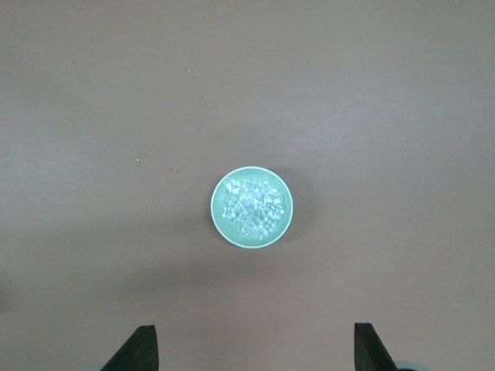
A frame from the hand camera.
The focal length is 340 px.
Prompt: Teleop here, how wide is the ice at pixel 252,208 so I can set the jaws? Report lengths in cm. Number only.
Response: 11.1

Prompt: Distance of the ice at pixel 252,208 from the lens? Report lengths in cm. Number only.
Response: 57.1

